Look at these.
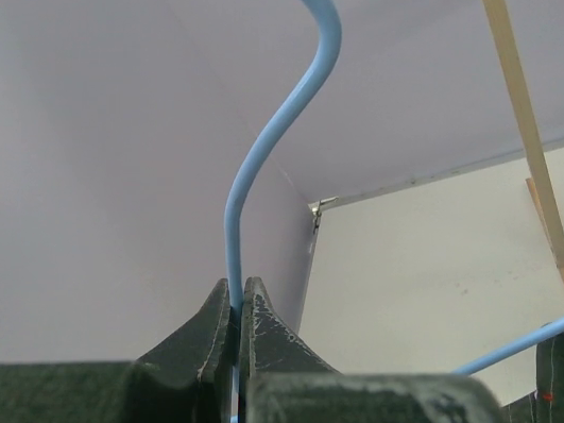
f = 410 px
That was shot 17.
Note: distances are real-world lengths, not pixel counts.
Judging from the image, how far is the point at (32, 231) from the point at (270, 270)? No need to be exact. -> Estimated: 369 mm.
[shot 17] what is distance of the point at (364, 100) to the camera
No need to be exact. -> 652 mm.
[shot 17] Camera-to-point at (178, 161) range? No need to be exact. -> It's roughly 544 mm from the lens.
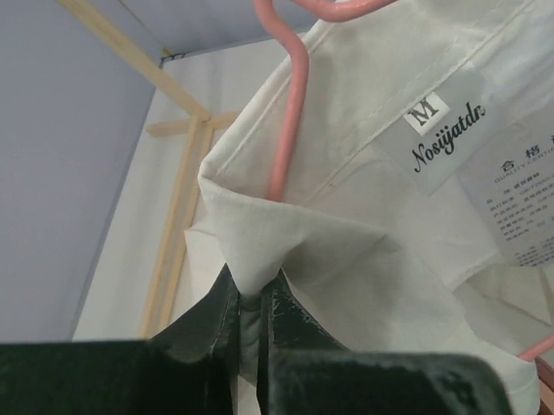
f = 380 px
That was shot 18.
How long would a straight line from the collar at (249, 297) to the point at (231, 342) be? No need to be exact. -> Around 31 mm.
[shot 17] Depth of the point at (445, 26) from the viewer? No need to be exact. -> I'd say 552 mm.
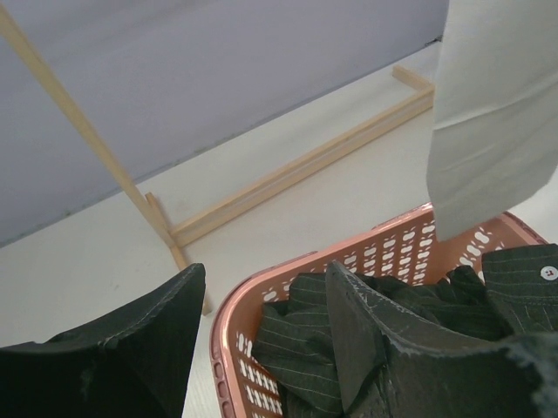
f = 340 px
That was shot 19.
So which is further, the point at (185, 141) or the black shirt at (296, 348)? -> The more distant is the point at (185, 141).
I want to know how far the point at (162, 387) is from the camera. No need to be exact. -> It's about 92 mm away.
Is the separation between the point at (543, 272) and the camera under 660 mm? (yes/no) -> yes
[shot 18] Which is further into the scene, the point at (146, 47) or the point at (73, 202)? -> That would be the point at (146, 47).
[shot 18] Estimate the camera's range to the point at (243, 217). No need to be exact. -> Maybe 97 mm.
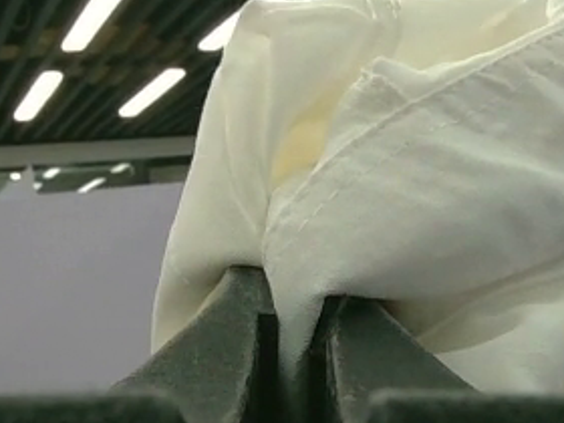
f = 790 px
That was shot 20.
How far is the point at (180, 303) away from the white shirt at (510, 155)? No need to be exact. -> ~58 mm
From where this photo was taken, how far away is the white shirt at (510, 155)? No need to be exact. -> Estimated at 113 mm.
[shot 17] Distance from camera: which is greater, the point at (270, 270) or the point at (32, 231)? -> It would be the point at (270, 270).
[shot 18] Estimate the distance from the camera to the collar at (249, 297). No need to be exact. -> I'd say 106 mm.
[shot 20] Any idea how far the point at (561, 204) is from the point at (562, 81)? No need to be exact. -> I'd say 20 mm.
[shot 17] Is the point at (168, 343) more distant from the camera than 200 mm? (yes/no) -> no
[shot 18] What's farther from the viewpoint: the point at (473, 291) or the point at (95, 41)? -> I'd go with the point at (95, 41).
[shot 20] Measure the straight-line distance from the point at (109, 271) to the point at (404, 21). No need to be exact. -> roughly 777 mm
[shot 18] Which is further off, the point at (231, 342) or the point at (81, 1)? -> The farther one is the point at (81, 1).
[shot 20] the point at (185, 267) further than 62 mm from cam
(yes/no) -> yes
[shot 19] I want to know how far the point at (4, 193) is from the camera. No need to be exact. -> I'd say 610 mm.
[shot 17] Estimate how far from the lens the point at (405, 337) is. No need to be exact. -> I'd say 517 mm.
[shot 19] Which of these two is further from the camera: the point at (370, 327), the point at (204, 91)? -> The point at (204, 91) is the farther one.
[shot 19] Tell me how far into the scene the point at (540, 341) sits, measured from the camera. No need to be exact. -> That's 33 mm.
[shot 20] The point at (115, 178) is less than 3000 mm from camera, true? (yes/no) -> no
